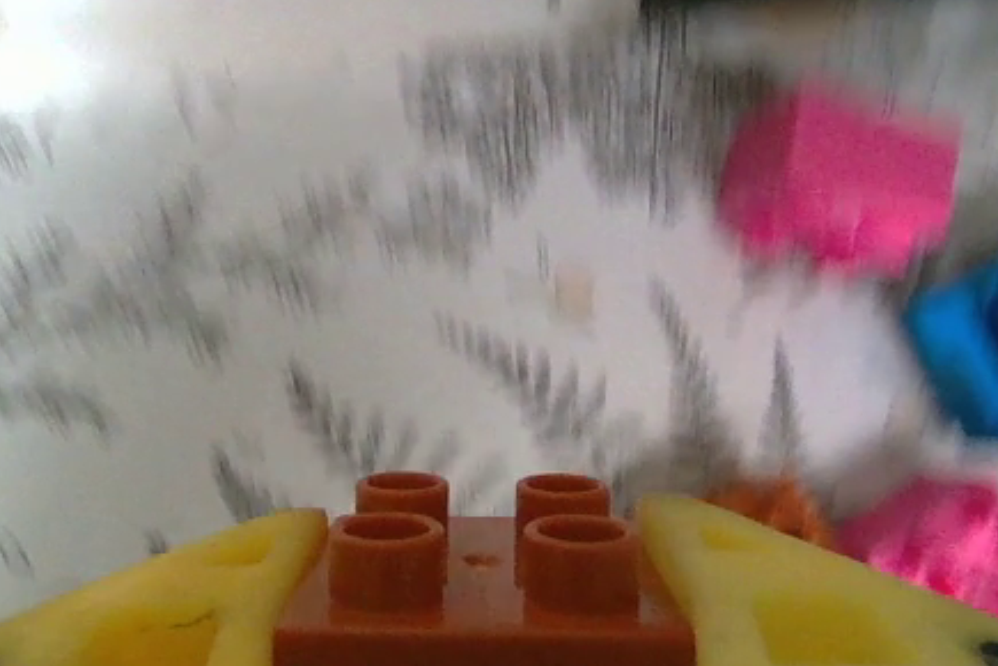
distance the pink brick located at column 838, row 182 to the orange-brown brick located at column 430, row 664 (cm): 11.9
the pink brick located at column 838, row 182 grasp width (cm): 4.1
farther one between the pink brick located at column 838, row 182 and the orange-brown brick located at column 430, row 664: pink brick
